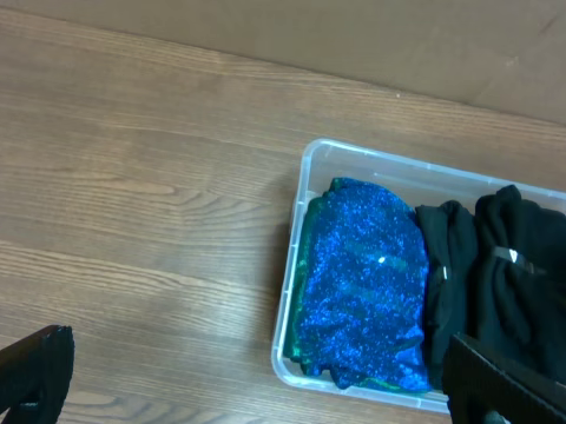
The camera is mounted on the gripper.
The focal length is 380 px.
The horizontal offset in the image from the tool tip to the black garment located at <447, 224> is 0.230 meters right.
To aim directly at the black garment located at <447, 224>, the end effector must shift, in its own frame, down.
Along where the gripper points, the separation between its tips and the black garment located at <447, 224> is 0.339 meters.
